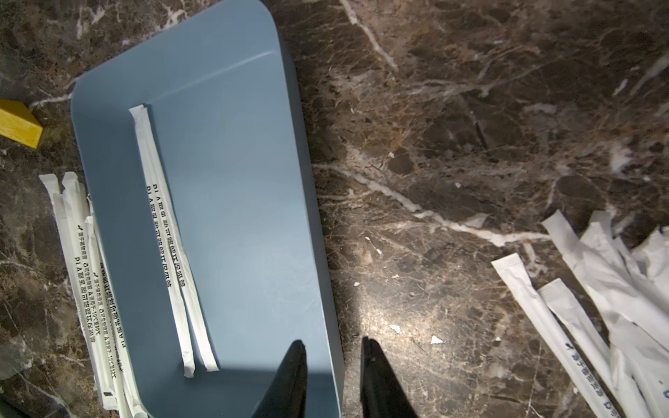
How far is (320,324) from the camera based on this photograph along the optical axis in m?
0.19

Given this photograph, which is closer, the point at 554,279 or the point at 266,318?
the point at 554,279

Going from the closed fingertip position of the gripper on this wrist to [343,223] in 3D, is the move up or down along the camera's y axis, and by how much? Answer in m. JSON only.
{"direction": "up", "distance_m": 0.045}

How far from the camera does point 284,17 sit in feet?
0.56

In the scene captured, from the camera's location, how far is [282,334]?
20.0 centimetres

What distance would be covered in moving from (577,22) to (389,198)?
13.2cm

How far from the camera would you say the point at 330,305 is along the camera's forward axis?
0.561ft

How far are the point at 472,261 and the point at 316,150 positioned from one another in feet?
0.42

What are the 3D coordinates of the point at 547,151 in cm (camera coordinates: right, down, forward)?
(12.7, -3.5, 13.7)

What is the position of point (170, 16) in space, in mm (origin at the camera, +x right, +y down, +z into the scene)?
(-135, -156, 198)

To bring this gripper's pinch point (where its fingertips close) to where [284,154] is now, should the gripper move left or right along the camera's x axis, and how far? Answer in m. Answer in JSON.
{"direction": "left", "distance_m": 0.036}

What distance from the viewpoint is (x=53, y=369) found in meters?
0.31

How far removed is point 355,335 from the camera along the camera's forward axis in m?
0.18

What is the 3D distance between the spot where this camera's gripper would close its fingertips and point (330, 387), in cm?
11.9

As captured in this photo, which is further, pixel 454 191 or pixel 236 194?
pixel 236 194

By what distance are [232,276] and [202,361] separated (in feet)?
0.30

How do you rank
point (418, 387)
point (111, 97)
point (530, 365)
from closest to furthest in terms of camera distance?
point (530, 365) → point (418, 387) → point (111, 97)

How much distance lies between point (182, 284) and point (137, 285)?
1.59 inches

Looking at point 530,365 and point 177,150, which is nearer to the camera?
point 530,365

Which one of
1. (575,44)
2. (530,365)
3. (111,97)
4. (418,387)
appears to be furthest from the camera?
(111,97)

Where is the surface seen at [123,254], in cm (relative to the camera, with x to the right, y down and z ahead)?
(-18.3, 3.2, 20.7)

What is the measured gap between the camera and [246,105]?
0.606ft

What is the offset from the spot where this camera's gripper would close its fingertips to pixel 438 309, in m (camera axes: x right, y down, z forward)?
(0.075, 0.011, 0.070)

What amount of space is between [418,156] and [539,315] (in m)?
0.12

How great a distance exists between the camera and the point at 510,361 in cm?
15.6

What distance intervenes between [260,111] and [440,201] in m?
0.15

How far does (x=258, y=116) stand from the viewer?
0.18 m
